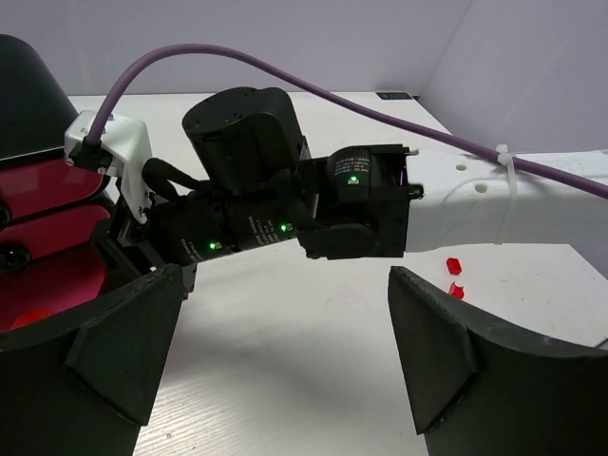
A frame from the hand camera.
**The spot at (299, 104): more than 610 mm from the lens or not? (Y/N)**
Y

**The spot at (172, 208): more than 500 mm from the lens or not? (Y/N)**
N

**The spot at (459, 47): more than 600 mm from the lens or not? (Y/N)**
Y

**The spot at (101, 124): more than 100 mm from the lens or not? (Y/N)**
Y

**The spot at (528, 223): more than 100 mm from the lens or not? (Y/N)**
Y

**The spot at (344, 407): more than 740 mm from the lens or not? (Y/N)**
N

